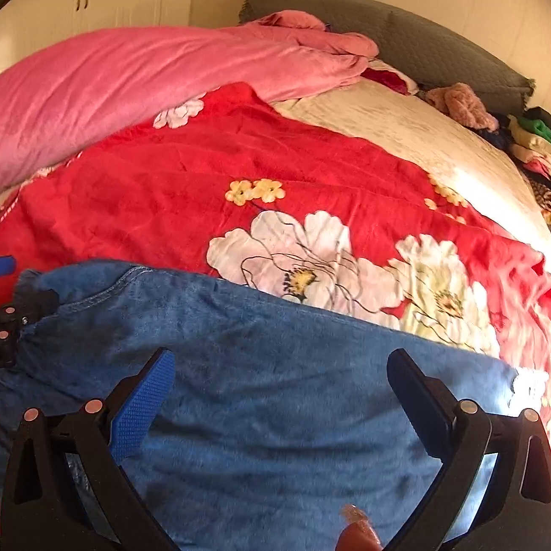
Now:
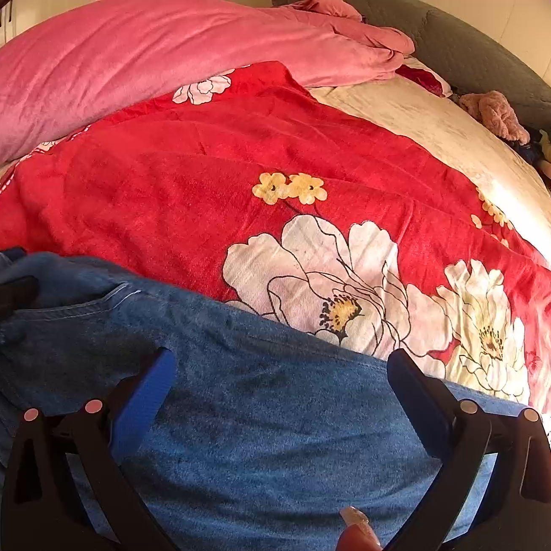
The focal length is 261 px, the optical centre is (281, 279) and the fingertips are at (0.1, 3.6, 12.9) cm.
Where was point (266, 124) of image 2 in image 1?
[235, 140]
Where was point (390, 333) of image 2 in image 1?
[343, 294]
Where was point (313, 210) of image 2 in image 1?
[274, 206]
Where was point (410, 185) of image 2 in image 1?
[364, 179]
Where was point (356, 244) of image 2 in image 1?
[311, 230]
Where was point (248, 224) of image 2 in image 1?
[224, 222]
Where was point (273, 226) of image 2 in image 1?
[243, 222]
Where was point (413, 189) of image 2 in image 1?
[367, 182]
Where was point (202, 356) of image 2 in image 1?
[195, 317]
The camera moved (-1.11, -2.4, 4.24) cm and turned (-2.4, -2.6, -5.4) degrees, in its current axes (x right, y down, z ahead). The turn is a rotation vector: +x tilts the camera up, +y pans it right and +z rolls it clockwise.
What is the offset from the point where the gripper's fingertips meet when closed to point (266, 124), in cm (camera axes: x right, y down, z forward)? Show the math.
Same point in image 1: (235, 140)
Lens distortion: too large to triangulate
Depth ≈ 25.1 cm
Right of the camera ≈ -1.7 cm
Down from the camera ≈ -17.1 cm
From the fingertips = (right, down, depth) − fingertips = (-1.7, -17.1, 25.1) − (0.1, 3.6, 12.9) = (-1.8, -20.7, 12.2) cm
Would closing now pinch that exact spot? no
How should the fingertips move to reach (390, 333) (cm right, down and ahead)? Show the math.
Same point in image 1: (343, 294)
Lens distortion: too large to triangulate
Depth ≈ 14.3 cm
Right of the camera ≈ 6.5 cm
Down from the camera ≈ 3.2 cm
From the fingertips = (right, down, depth) − fingertips = (6.5, 3.2, 14.3) − (0.1, 3.6, 12.9) = (6.4, -0.4, 1.4) cm
Would closing now pinch that exact spot? no
